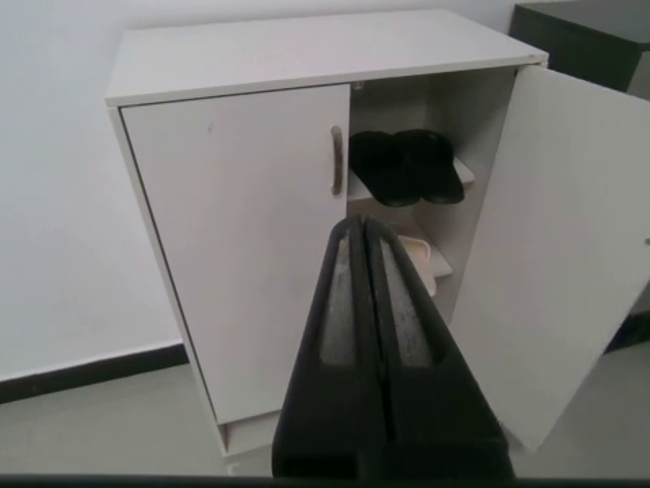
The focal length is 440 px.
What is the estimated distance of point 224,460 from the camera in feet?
2.938

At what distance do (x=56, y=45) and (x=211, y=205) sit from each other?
0.347 meters

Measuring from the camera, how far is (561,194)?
1.898 ft

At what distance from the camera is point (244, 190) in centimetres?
51.0

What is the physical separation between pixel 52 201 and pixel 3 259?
0.508 feet

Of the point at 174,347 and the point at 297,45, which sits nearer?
the point at 297,45

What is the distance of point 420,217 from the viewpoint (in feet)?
3.031

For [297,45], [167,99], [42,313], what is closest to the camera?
[167,99]

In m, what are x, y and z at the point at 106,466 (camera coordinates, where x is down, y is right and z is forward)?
(0.443, -0.434, 0.872)

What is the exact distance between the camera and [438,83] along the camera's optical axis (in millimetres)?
770

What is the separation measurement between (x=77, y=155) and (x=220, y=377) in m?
0.418

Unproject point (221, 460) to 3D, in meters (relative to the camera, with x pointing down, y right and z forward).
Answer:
(0.440, -0.210, 0.896)

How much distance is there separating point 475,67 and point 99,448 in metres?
0.980

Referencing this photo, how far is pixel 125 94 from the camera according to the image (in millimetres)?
411

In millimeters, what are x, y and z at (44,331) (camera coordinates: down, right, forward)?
(178, -570, 897)

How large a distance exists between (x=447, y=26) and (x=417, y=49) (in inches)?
5.29

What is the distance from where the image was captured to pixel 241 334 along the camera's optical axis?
0.658 m

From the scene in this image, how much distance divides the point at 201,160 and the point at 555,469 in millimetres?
906

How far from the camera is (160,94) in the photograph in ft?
1.373

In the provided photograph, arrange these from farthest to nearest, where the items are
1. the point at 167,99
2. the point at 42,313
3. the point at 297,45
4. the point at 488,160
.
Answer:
the point at 42,313 > the point at 488,160 > the point at 297,45 > the point at 167,99

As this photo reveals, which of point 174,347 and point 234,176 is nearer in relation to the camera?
point 234,176

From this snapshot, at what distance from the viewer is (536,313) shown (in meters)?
0.683

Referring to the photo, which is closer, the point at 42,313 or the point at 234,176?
the point at 234,176
